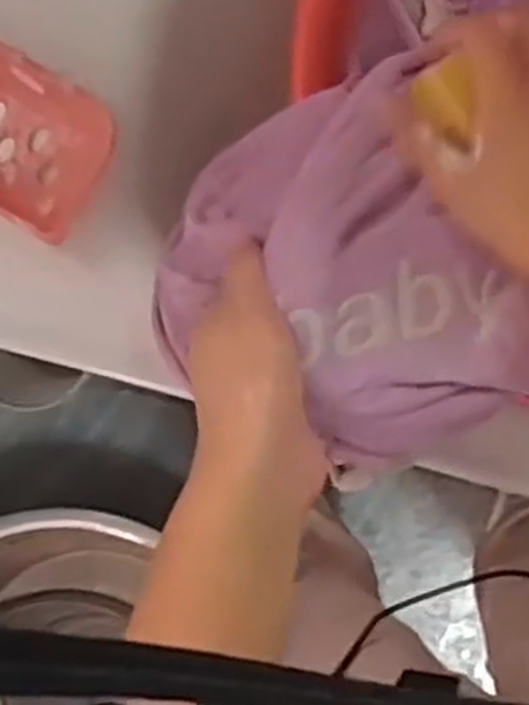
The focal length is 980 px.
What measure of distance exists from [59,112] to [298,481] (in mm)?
241

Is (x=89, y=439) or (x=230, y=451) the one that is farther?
(x=89, y=439)

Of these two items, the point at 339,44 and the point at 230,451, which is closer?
the point at 230,451

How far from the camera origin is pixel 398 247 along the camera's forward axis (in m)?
0.435

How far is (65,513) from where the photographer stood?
1392 millimetres

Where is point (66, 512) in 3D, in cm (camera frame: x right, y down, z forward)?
(-28.1, 22.7, 139.2)

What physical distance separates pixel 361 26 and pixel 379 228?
0.170 meters

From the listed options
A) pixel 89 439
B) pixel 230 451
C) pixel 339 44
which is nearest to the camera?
pixel 230 451

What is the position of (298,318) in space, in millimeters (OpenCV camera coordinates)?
(14, -14, 413)

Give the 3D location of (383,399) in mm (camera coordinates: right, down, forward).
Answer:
(51, 20, 421)

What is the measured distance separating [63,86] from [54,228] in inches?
2.82

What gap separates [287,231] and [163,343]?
0.093 m

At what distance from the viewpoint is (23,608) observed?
1.450m

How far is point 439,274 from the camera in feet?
1.439

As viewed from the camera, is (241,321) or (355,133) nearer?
(241,321)

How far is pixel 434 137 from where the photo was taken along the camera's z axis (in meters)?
0.434

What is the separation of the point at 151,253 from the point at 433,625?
0.987m

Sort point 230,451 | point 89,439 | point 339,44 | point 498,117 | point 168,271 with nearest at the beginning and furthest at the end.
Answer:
1. point 230,451
2. point 498,117
3. point 168,271
4. point 339,44
5. point 89,439

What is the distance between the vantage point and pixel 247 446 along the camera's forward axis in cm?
37.5

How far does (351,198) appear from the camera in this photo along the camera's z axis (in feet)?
1.408

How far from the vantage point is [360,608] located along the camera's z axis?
31.61 inches

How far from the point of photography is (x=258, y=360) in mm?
396

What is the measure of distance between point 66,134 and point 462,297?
22.2 cm
